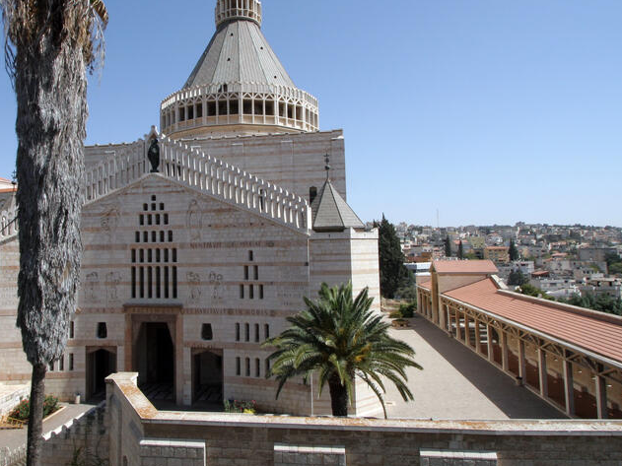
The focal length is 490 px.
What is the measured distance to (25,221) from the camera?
33.8ft

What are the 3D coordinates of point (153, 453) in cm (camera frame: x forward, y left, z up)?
(1038, 346, -482)

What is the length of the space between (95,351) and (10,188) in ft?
166

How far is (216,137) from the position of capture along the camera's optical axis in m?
28.9

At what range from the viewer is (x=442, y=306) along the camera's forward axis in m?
39.7

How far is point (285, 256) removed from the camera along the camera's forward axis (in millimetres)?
20580

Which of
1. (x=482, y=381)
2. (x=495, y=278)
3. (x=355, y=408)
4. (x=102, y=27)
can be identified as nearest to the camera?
(x=102, y=27)

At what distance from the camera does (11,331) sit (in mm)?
21197

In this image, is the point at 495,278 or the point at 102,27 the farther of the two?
the point at 495,278

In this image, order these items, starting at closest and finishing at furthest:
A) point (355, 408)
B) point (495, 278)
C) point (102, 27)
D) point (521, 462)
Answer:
point (521, 462) < point (102, 27) < point (355, 408) < point (495, 278)

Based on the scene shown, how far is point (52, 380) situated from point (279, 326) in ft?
35.5

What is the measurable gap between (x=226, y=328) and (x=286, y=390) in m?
3.68

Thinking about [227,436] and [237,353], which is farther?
[237,353]

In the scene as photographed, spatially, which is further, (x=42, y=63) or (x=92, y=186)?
(x=92, y=186)

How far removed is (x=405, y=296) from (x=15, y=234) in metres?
45.9

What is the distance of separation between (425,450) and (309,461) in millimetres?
2296

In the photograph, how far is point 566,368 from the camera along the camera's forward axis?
18.8m

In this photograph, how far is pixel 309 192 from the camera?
28.6 m

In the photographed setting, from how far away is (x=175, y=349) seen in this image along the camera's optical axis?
21541mm

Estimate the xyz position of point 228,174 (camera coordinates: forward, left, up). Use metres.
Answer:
(21.52, 3.76, 2.62)

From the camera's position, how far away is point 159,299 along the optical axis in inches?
849

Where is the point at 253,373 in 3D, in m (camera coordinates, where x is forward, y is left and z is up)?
(20.57, 2.48, -5.96)

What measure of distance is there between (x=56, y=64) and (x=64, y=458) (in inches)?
447
